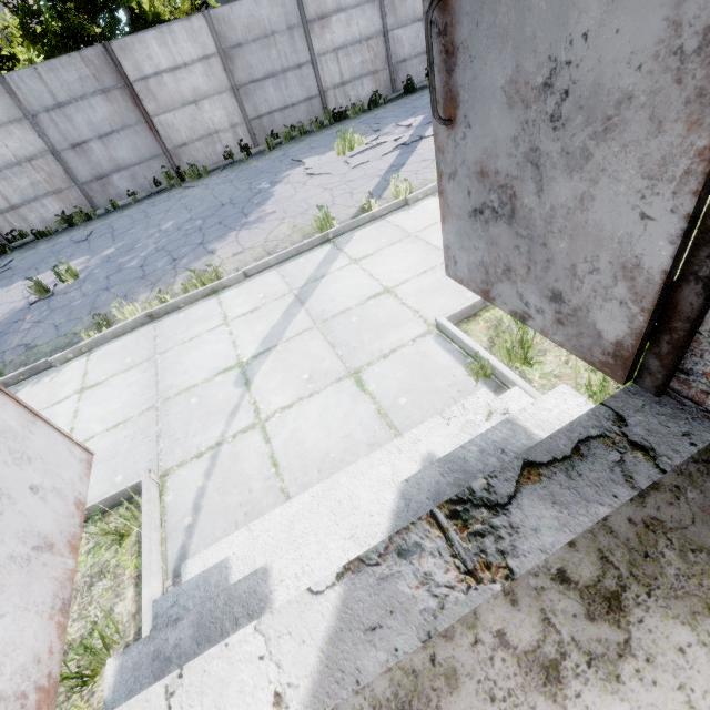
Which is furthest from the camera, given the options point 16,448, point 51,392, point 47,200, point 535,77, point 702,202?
point 47,200

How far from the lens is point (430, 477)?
5.45 feet

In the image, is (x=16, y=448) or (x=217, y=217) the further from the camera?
(x=217, y=217)

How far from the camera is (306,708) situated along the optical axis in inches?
38.2

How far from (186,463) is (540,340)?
3445 mm

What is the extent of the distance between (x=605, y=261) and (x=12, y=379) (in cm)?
689

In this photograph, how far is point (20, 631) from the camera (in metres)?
1.13

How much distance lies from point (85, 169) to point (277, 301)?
36.1 ft

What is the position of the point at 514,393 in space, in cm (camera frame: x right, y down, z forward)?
(100, 24, 223)

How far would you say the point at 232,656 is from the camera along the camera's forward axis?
1099 mm

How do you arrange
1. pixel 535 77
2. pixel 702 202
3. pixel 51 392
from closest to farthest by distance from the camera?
pixel 702 202 → pixel 535 77 → pixel 51 392

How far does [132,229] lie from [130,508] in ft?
29.7

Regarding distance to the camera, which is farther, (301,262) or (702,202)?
(301,262)

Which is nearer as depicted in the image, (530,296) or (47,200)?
(530,296)

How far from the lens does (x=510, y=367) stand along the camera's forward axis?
3.13 meters

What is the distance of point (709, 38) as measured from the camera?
772 mm

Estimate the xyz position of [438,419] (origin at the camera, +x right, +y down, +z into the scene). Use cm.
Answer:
(61, 47, 258)

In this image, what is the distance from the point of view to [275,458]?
10.0ft

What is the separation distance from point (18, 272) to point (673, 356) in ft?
42.1

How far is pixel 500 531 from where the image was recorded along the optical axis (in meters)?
1.16

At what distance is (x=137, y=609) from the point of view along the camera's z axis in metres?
2.44

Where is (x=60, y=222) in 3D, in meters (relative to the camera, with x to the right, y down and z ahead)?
(-9.35, -4.21, 11.27)

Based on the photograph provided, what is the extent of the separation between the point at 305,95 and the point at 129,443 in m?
13.5
